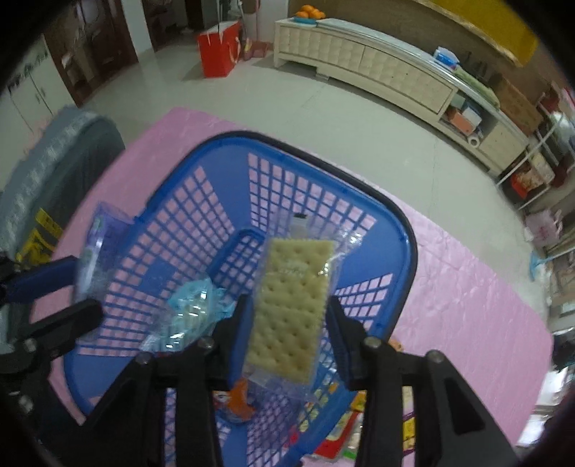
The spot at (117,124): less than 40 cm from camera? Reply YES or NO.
NO
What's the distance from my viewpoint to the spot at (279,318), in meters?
0.108 m
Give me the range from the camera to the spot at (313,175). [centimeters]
14.6 cm
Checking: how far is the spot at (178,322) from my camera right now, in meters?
0.154 m
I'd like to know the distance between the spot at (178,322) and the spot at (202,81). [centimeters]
156.6 cm
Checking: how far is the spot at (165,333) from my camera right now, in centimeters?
15.0 cm
